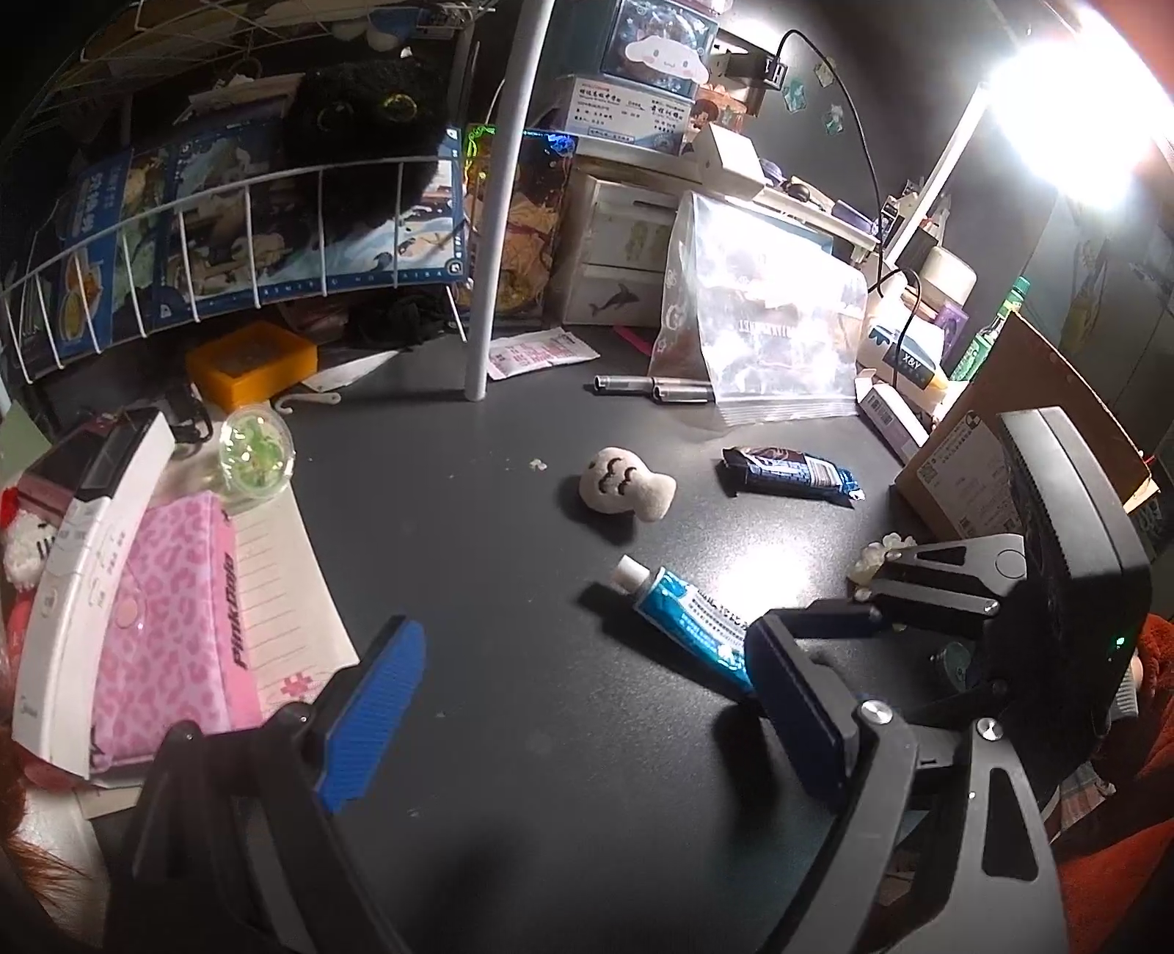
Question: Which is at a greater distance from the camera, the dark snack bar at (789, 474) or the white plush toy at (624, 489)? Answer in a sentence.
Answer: The dark snack bar is more distant.

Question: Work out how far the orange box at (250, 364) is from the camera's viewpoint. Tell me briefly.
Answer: Roughly 8.1 inches from the viewpoint.

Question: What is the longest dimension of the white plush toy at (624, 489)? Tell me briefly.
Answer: 1.8 inches or so.

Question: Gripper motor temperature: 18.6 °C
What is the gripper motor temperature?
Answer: The gripper motor temperature is 18.6 °C.

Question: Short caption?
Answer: Gripper over a cluttered desk

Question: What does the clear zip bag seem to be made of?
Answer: It seems to be made of plastic.

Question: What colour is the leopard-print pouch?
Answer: The leopard-print pouch is pink.

